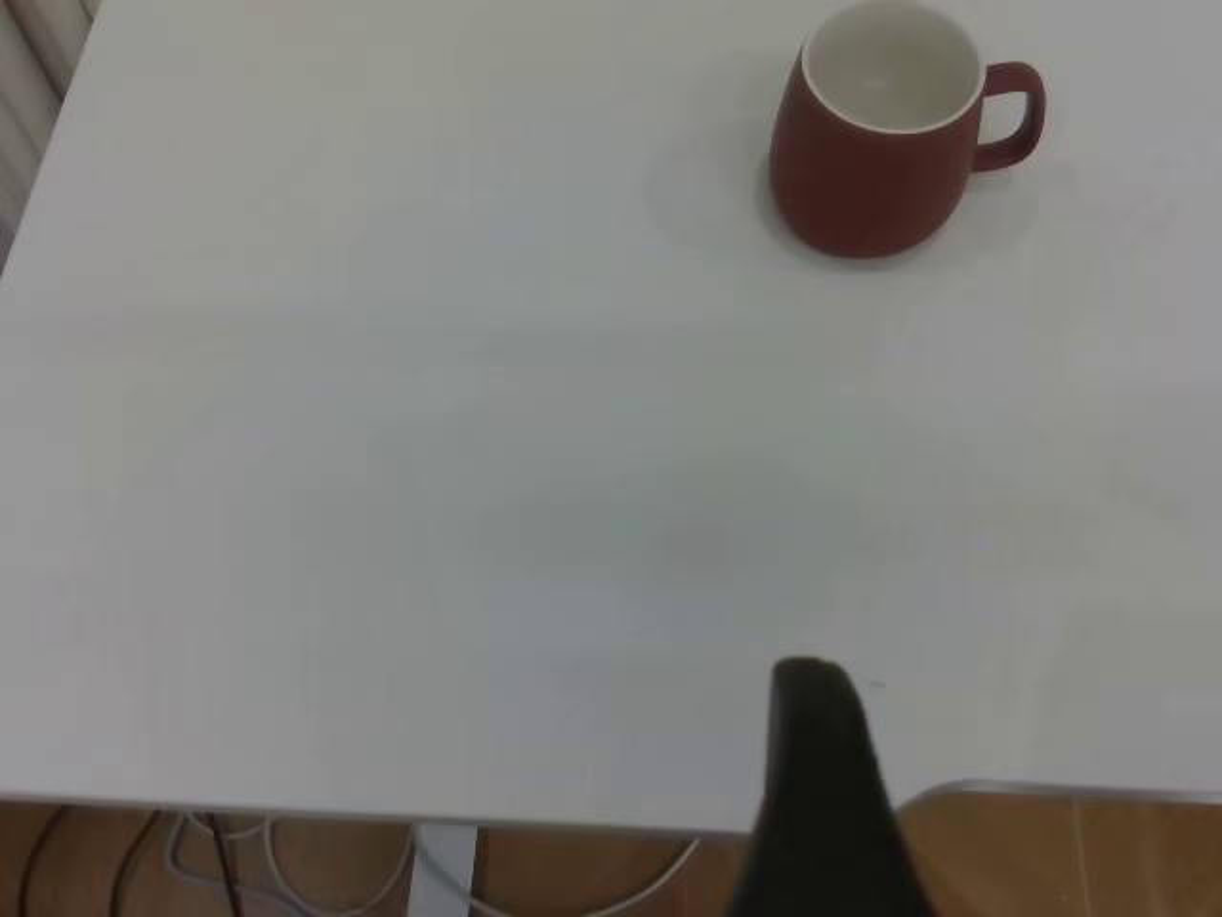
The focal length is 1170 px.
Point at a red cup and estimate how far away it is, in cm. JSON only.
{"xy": [875, 138], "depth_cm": 48.4}
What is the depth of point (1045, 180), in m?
0.58
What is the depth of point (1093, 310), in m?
0.55
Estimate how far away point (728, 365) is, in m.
0.54
